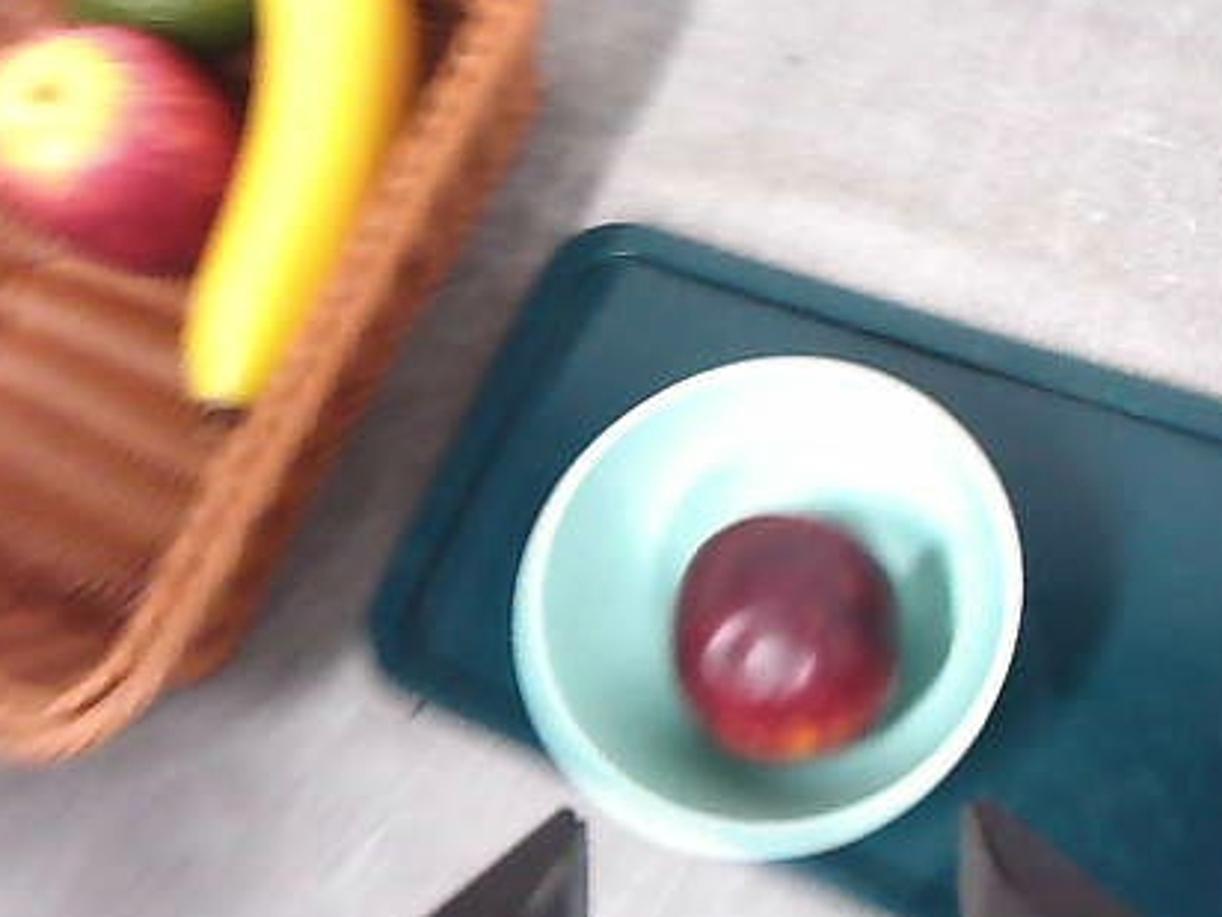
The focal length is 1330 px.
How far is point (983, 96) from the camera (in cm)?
41.0
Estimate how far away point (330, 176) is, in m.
0.385
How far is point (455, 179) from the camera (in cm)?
39.9
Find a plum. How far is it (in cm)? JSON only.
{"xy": [790, 633], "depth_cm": 30.5}
